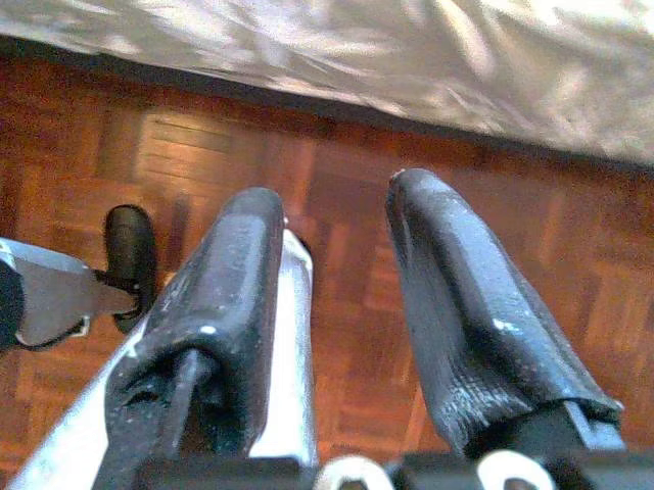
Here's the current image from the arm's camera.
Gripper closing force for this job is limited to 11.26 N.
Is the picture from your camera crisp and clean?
No, it looks somewhat grainy and soft, with washed-out highlights.
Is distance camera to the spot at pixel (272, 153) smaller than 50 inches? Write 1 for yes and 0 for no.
1
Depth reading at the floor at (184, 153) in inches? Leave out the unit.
25.2
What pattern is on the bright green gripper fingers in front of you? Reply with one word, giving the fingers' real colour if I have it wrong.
Black
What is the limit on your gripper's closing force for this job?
My closing force is limited to 11.26 N.
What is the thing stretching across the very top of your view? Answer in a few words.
Shiny, wrinkled pale material
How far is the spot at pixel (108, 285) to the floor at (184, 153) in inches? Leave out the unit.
9.1
